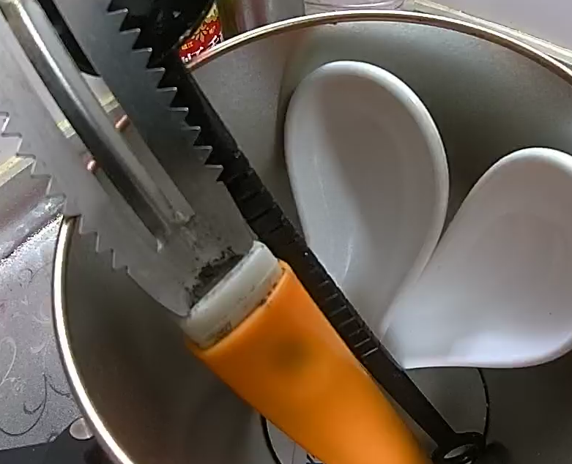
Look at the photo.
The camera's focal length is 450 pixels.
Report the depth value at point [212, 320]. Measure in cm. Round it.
7
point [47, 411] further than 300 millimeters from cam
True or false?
false
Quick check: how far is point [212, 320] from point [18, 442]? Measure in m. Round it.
0.19
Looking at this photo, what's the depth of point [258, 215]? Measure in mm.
82
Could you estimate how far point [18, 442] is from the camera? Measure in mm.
179
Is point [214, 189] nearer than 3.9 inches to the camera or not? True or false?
true
